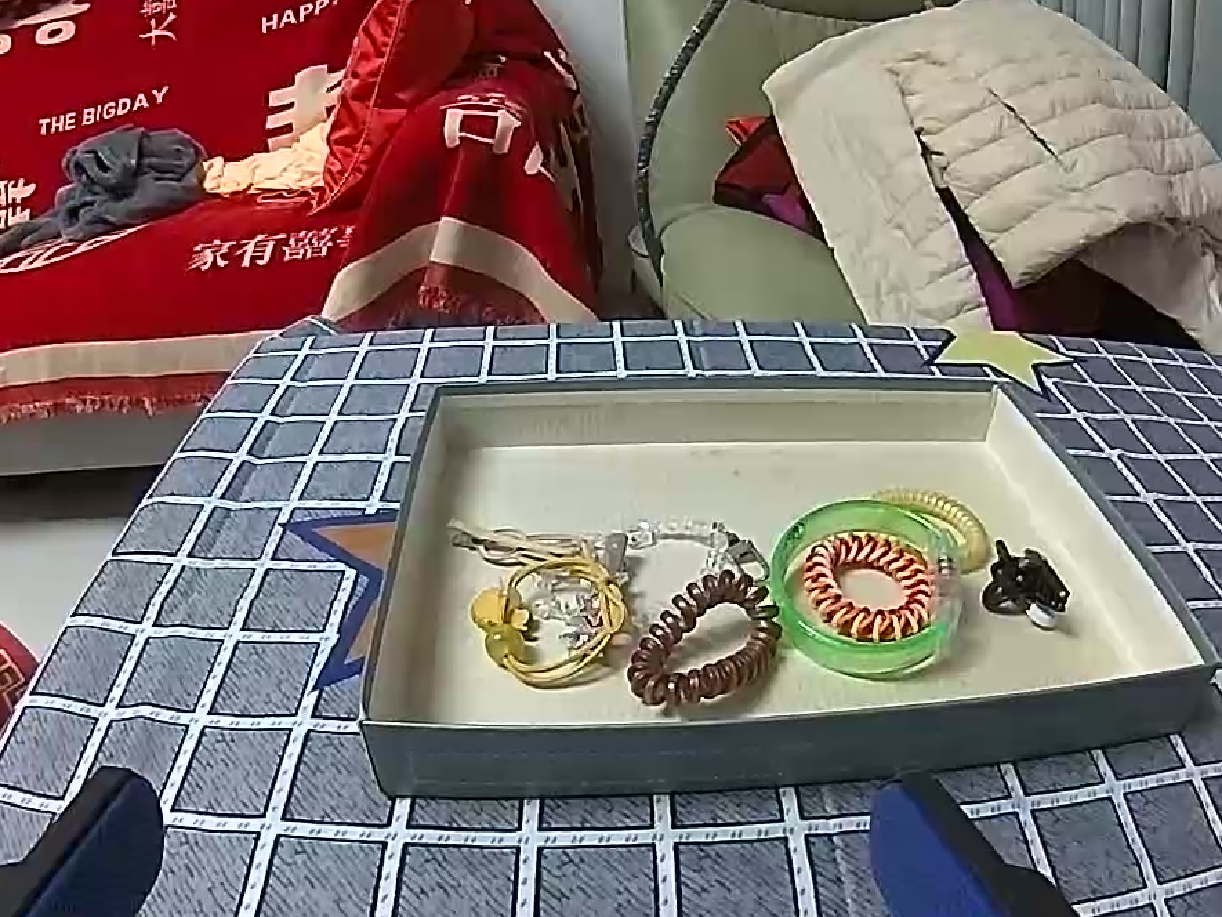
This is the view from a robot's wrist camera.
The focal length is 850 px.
The vertical direction in the picture that takes the brown coil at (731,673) to the tray at (747,455) is up.
In terms of distance from the viewer, the tray at (747,455) is, compared with the brown coil, farther.
